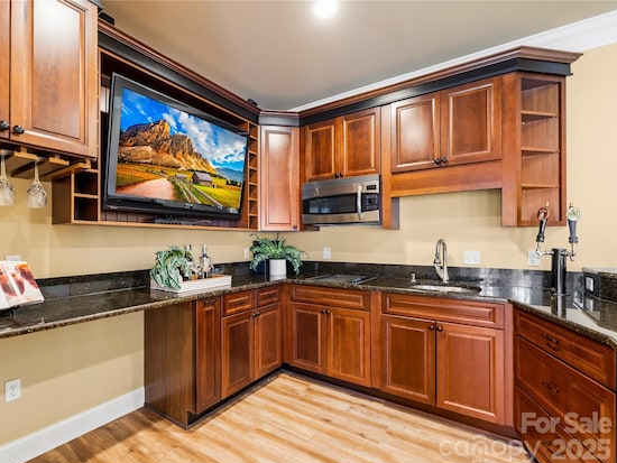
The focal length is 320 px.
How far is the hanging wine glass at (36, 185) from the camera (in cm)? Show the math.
Edge pixels: (37, 160), (36, 209)
True size: about 25.1 cm
Size in the image = sqrt((37 - 36)^2 + (209 - 160)^2) = 49 px
Depth = focal length * true size / size in the image = 320 * 25.1 / 49 = 163.9 cm
